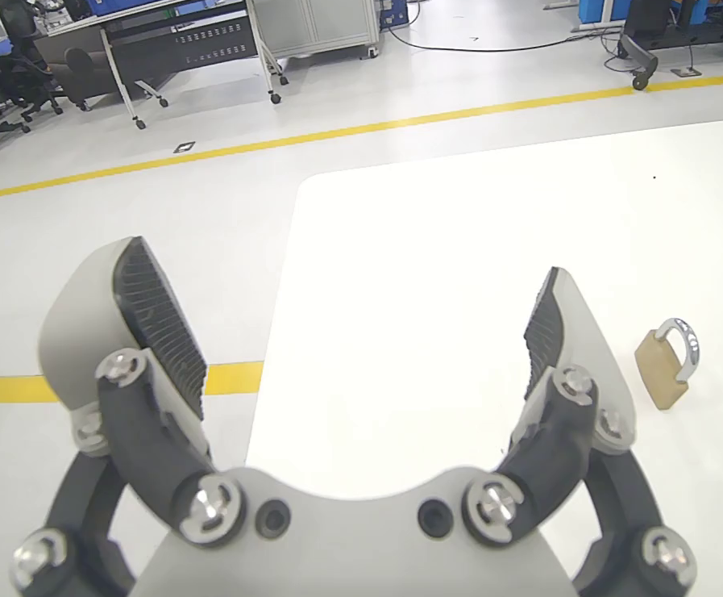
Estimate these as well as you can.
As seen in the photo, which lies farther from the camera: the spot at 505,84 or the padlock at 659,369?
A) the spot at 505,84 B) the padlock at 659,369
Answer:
A) the spot at 505,84
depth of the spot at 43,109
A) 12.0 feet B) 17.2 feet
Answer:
A) 12.0 feet
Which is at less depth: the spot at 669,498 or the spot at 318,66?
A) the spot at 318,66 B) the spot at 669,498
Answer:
B) the spot at 669,498
